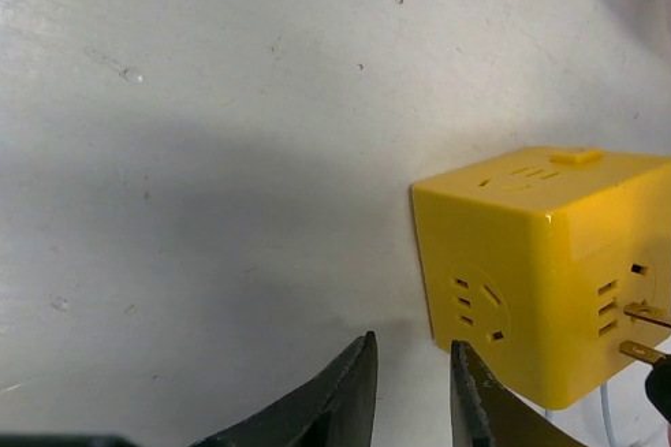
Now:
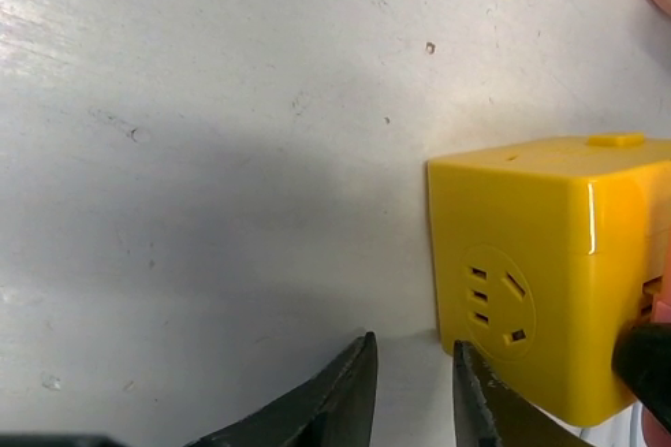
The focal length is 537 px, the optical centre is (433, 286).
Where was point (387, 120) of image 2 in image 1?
[360, 66]
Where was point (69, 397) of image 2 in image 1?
[76, 316]
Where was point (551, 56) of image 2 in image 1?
[515, 8]
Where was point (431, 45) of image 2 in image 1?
out of view
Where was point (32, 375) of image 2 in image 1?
[42, 295]
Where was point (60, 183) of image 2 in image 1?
[62, 118]
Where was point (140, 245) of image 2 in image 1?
[135, 178]
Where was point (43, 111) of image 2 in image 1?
[43, 50]
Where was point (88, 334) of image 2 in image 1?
[91, 259]
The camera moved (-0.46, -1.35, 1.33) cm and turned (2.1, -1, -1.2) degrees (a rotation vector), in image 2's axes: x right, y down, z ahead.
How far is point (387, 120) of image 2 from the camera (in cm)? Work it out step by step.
In image 1: (360, 66)
Lens distortion: small
Corrected for the turn = (360, 66) rotated by (-2.1, 1, 1.2) degrees = (375, 88)
Parallax in y = 88 - 120 = -32 px
Pixels from centre = 88 - 286 = -198 px
Depth = (focal length * move down - pixels from centre * move ahead) / parallax = (537 * (-1.35) - (-198) * 1.33) / (-32) = (-724.95 - (-263.34)) / (-32) = -461.61 / (-32) = 14.4 cm
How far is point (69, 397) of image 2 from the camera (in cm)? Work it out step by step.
In image 1: (76, 316)
Lens distortion: small
Corrected for the turn = (76, 316) rotated by (-2.1, 1, 1.2) degrees = (88, 328)
Parallax in y = 328 - 397 = -69 px
Pixels from centre = 328 - 286 = 42 px
Depth = (focal length * move down - pixels from centre * move ahead) / parallax = (537 * (-1.35) - 42 * 1.33) / (-69) = (-724.95 - 55.86) / (-69) = -780.81 / (-69) = 11.3 cm
